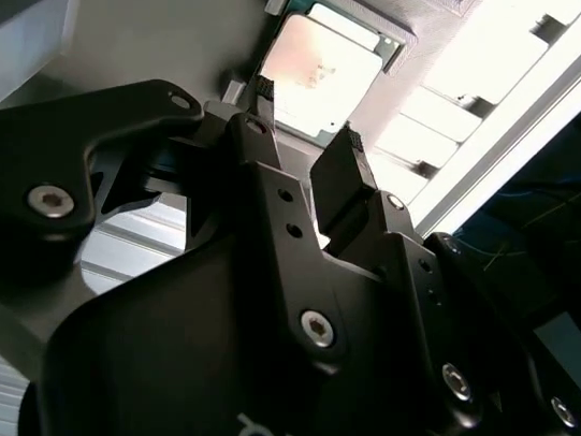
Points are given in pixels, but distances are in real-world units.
The vector from the spot at pixel (514, 211) to the spot at pixel (0, 307) has a length of 141.0 centimetres.
Seen from the camera, the spot at pixel (258, 201) lies at a depth of 8.8 centimetres.
The distance between the lens and the spot at pixel (296, 332) is 6.5 centimetres.
The 3D distance between the spot at pixel (296, 332) and the spot at pixel (202, 134) comes to 6.5 centimetres.
In this image, the depth of the spot at pixel (202, 134) is roughly 11.2 centimetres.
Between the spot at pixel (514, 211) and the spot at pixel (102, 305), the one that lies farther from the camera is the spot at pixel (514, 211).
